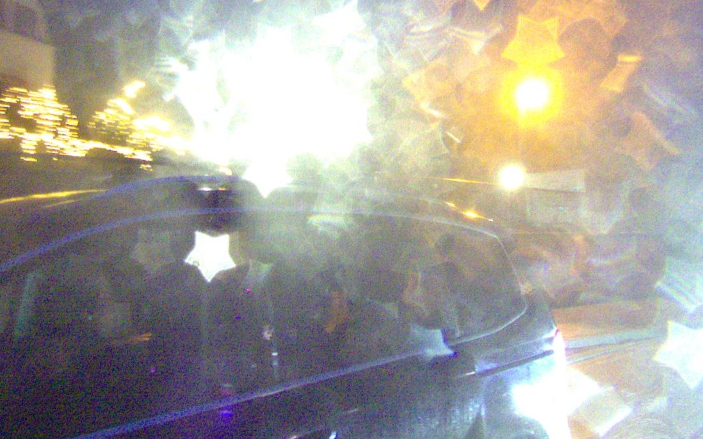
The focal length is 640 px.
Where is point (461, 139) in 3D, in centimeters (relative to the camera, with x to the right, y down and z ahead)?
(1074, -770, 6664)

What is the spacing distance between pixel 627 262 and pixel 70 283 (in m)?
17.9

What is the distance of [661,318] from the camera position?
12.6 meters

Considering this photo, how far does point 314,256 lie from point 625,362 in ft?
24.8

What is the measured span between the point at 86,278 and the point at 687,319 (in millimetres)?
12120

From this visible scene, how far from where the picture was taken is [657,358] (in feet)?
30.0

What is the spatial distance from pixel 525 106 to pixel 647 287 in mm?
7051

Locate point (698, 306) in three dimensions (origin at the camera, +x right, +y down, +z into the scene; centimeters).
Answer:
(762, 189, 1551)

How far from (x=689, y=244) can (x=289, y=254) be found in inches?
3213

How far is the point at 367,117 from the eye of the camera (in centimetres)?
6653

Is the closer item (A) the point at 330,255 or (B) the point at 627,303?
(A) the point at 330,255

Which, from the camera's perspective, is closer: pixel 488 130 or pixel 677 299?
pixel 677 299

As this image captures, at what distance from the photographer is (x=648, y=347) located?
1001 centimetres

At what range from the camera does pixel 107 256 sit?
1.53 meters

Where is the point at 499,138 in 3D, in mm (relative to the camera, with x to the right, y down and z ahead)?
(17637, -9473, 81765)

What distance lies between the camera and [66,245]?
1.49 m

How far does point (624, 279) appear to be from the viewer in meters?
18.4

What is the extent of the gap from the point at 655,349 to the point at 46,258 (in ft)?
32.8

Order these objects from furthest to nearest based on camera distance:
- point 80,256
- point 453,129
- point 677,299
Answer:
1. point 453,129
2. point 677,299
3. point 80,256

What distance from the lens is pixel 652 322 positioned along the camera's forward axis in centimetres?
1187

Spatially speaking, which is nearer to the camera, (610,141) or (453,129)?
(610,141)

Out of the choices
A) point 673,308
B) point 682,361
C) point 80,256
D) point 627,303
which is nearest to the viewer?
point 80,256

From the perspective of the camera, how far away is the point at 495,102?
82.5 metres
